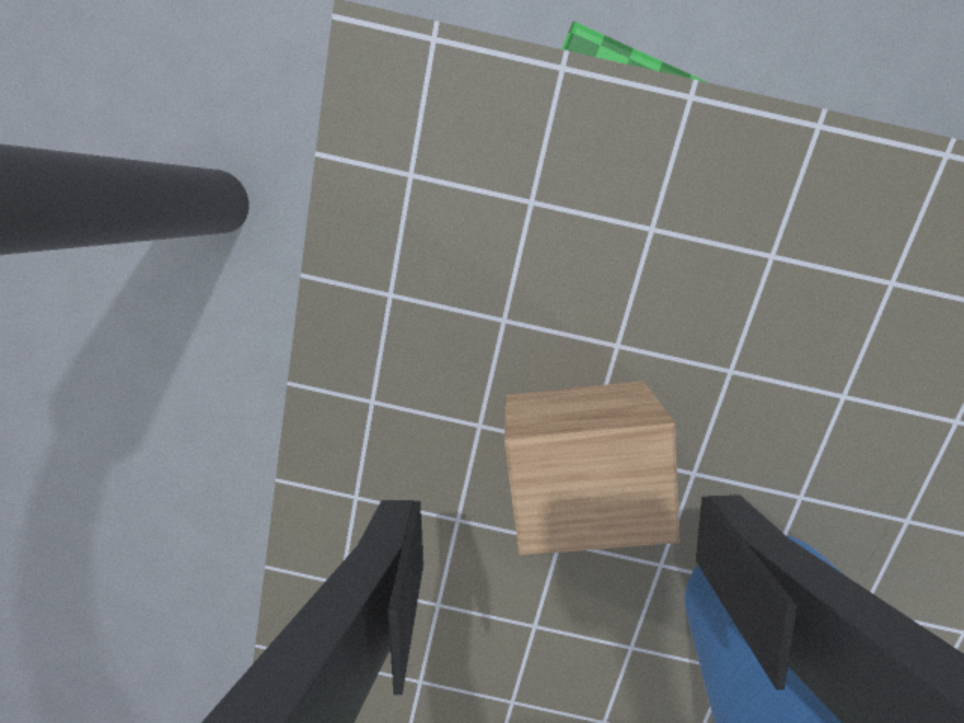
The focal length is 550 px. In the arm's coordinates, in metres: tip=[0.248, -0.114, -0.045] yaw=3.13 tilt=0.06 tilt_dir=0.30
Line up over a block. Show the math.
Block: at (591, 469)
Going straight down, the gripper lands at: (556, 505)
Gap right in the picture ~ 0.010 m
Gap up in the picture ~ 0.012 m
Picture right, in the arm's axes = (cos(yaw), sin(yaw)) = (cos(3.13), sin(3.13)) = (-1.000, 0.012)
Picture up, in the arm's axes = (-sin(yaw), cos(yaw)) = (-0.012, -1.000)
Move = gap right * picture right + gap up * picture up = 0.010 * (-1.000, 0.012) + 0.012 * (-0.012, -1.000) = (-0.010, -0.012) m
Goal = tip + move = (0.248, -0.114) + (-0.010, -0.012) = (0.238, -0.126) m
Length of the move = sqrt((-0.010)**2 + (-0.012)**2) = 0.016 m
Lined up already (within 0.02 m)? 0.016 < 0.02, so yes
